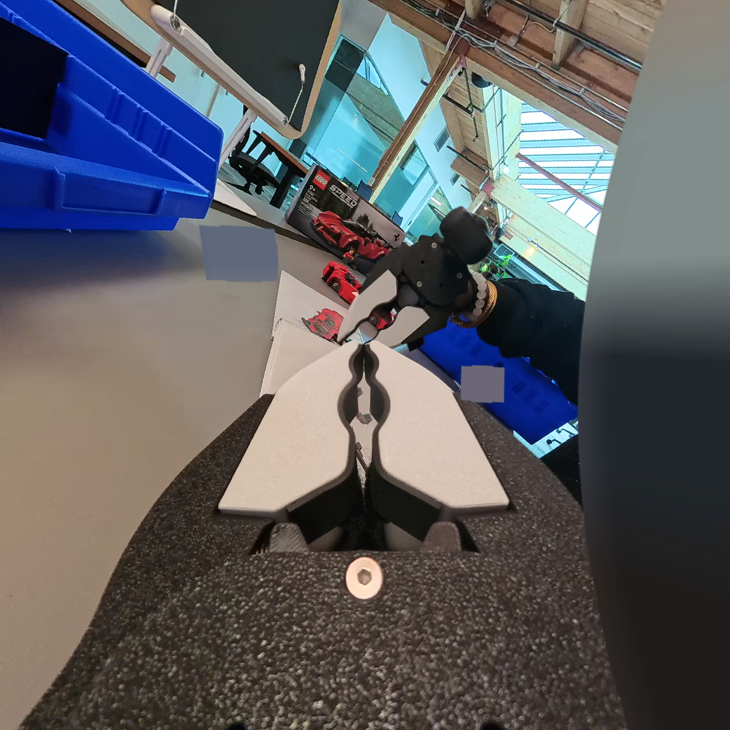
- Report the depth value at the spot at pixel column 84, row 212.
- About 18.8 centimetres.
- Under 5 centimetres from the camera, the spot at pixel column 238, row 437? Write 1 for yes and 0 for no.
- 0
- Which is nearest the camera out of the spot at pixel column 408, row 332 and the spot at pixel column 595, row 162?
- the spot at pixel column 408, row 332
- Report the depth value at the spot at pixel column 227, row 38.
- Approximately 40.5 centimetres.
